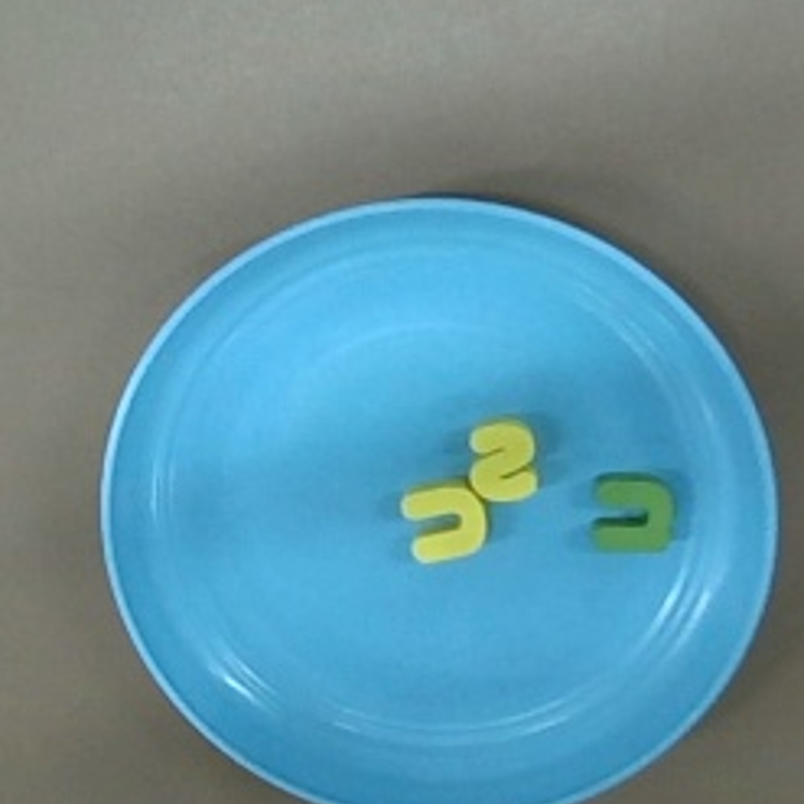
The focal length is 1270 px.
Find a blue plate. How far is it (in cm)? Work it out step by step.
Location: (489, 685)
Edges: (102, 512), (776, 512)
Size in the image = 776 - 102 = 674 px
Physical size: about 19.5 cm
Distance = focal length * physical size / size in the image = 1270 * 19.5 / 674 = 36.7 cm
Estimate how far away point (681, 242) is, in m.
0.37
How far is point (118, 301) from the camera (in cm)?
37.6
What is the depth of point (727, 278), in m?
0.37
